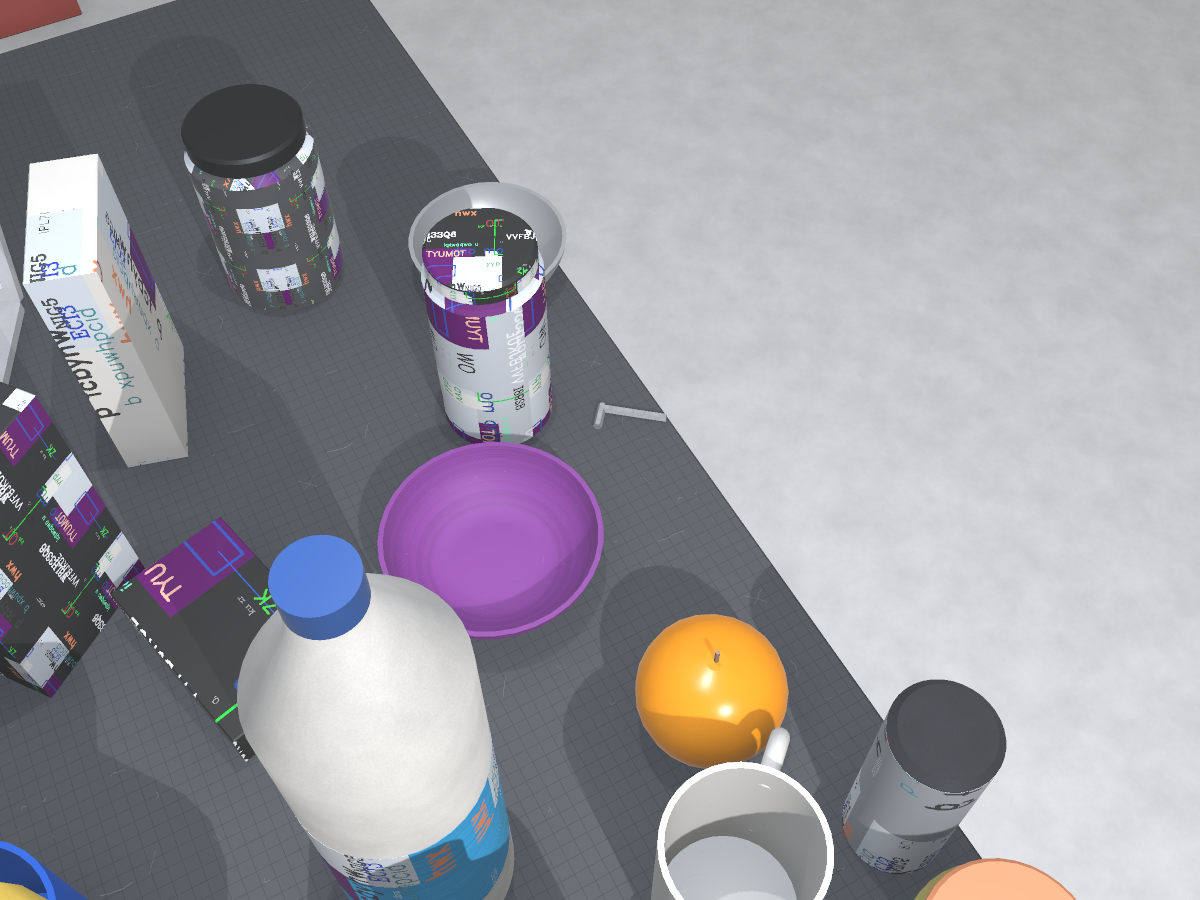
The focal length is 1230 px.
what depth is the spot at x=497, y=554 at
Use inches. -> I'd estimate 29.4 inches.
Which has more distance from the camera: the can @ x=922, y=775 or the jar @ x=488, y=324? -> The jar is more distant.
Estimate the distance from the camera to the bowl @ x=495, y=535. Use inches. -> Around 29.7 inches.
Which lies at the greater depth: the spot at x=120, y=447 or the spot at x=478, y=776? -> The spot at x=120, y=447 sits farther back.
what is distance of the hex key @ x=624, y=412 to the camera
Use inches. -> 31.8 inches from the camera.
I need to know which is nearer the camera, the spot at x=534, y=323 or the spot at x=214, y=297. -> The spot at x=534, y=323 is closer.
